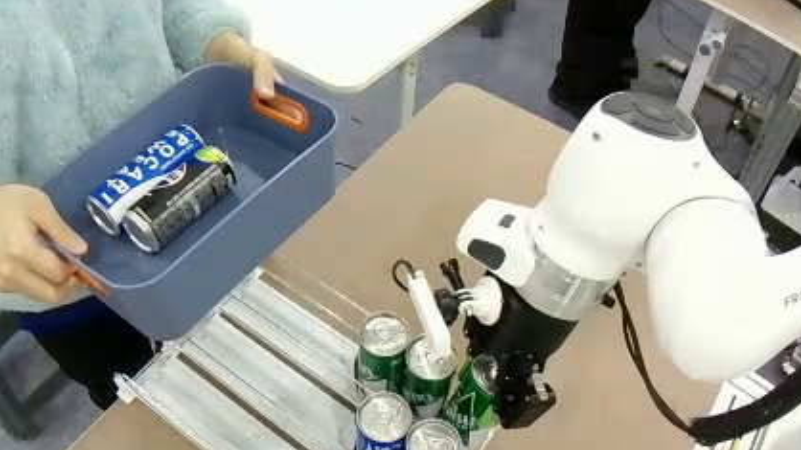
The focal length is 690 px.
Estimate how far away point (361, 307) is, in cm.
86.7
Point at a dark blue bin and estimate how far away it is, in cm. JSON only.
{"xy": [167, 290], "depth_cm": 58.2}
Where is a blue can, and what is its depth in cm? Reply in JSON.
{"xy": [154, 169], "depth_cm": 66.7}
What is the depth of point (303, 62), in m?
1.16
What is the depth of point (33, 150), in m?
0.68
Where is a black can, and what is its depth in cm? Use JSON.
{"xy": [175, 203], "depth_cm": 64.1}
